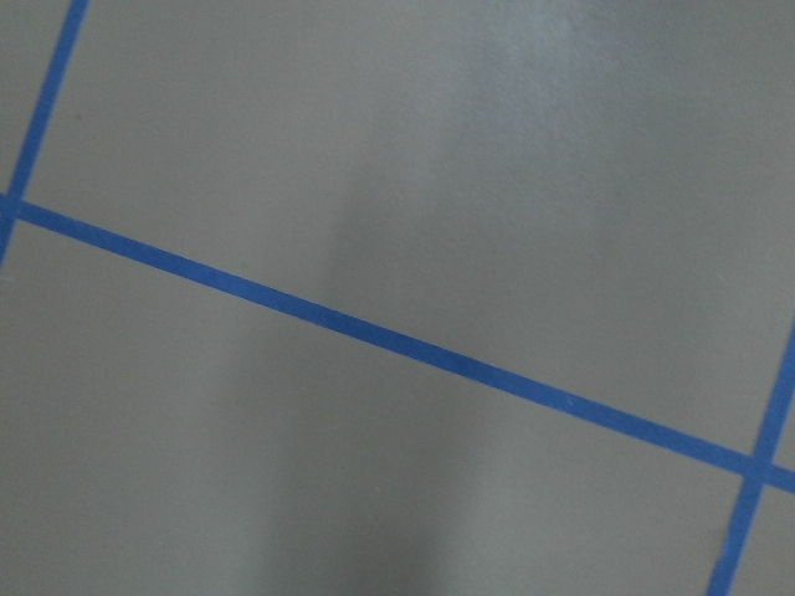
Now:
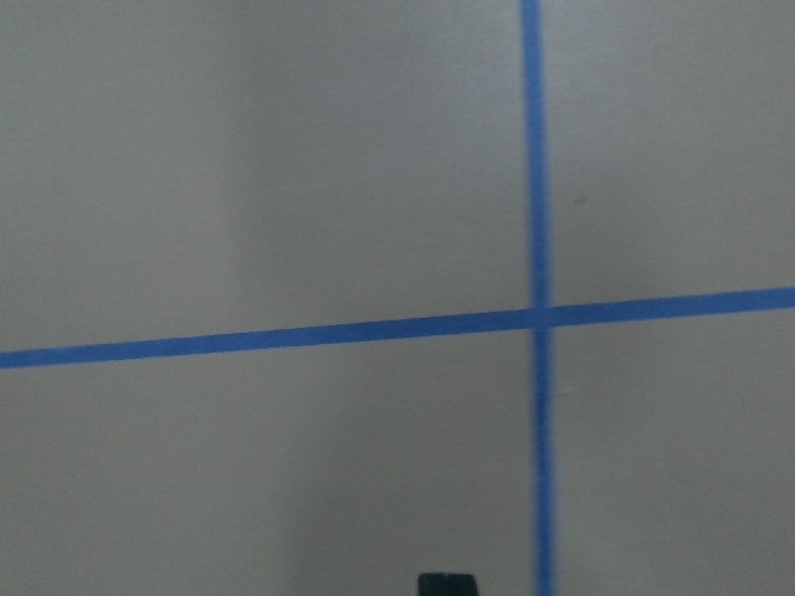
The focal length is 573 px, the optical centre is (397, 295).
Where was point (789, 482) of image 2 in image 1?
out of view
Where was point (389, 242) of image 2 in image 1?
[429, 249]
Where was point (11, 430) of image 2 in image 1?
out of view
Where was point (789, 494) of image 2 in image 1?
out of view
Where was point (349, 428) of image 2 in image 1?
[342, 443]
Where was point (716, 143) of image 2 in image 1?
out of view
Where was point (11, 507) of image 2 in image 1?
out of view
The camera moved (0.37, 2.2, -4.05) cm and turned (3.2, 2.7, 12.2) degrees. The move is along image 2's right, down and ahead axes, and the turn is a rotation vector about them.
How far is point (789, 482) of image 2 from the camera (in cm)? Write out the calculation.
Same point in image 1: out of view, so can't triangulate
Depth by eye ≈ 31.8 cm
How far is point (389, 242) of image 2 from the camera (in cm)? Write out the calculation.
Same point in image 1: (429, 249)
Lens distortion: small
Corrected for the turn = (429, 249) rotated by (-3.2, -2.7, -12.2) degrees = (395, 278)
Shift in y = 278 - 242 = 36 px
Pixels from centre = 278 - 295 = -17 px
Depth = (focal length · move down - pixels from centre · move ahead) / shift = (573 · 2.2 - (-17) · (-4.05)) / 36 = (1260.6 - 68.85) / 36 = 1191.75 / 36 = 33.1 cm
